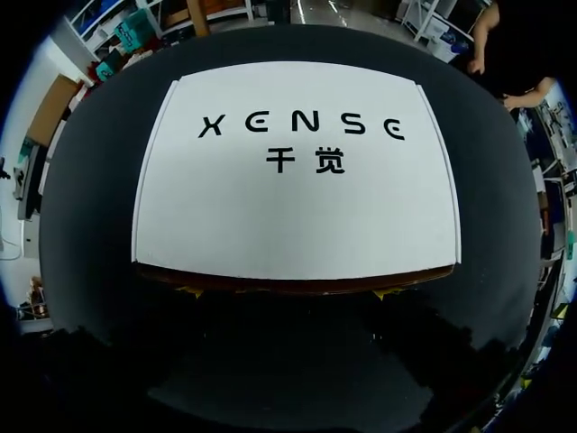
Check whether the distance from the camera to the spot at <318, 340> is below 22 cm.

Yes

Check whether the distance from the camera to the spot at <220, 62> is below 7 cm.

No

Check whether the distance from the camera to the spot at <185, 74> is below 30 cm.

Yes

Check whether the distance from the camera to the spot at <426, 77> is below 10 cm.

No

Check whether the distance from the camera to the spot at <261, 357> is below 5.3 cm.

No

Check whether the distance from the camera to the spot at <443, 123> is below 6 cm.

No

